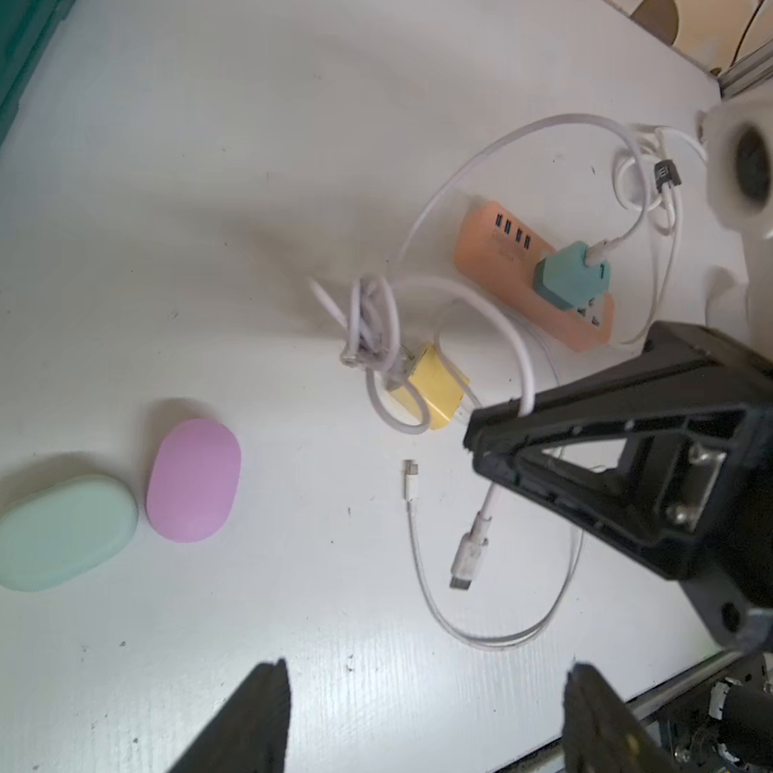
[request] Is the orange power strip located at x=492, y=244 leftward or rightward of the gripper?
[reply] right
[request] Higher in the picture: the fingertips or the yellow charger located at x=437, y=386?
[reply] the yellow charger located at x=437, y=386
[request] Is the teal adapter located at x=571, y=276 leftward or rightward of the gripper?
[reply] right
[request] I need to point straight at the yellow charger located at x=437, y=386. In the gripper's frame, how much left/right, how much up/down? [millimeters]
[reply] 8 to the right and 42 down
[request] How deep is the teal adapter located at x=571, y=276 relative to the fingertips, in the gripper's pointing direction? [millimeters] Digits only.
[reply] 305
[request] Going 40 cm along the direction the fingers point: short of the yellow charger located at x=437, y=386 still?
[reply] no
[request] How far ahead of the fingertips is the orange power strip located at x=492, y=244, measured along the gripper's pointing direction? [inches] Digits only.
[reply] 12.7
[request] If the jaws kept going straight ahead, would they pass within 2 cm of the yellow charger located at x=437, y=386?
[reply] no
